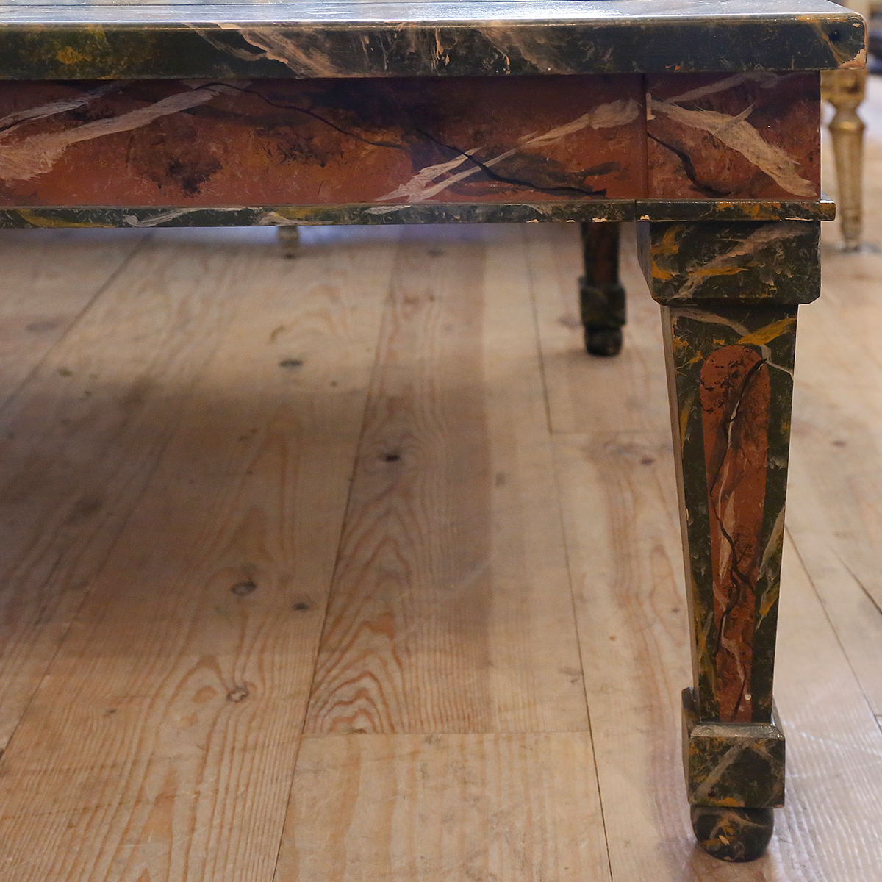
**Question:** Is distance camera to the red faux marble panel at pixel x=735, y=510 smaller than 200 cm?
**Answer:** Yep.

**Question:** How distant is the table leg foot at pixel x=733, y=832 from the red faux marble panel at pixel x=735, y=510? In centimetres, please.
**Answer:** 20 cm or so.

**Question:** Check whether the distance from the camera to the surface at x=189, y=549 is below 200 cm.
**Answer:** Yep.

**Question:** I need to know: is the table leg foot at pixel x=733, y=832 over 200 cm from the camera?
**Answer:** Nope.

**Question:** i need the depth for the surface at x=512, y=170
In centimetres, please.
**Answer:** Close to 81 cm.

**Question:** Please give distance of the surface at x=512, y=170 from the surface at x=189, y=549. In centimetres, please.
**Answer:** approx 55 cm

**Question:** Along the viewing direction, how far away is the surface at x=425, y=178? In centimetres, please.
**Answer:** The surface at x=425, y=178 sits about 82 cm away.

